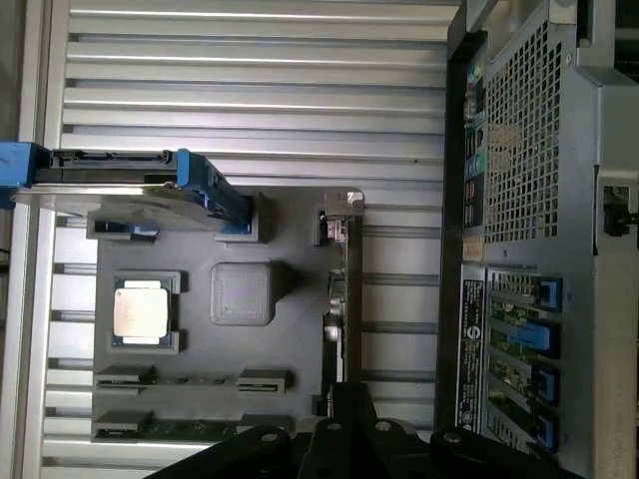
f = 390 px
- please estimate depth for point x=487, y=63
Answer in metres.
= 0.270
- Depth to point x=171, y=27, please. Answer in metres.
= 0.339
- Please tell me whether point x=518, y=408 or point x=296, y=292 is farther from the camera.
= point x=296, y=292
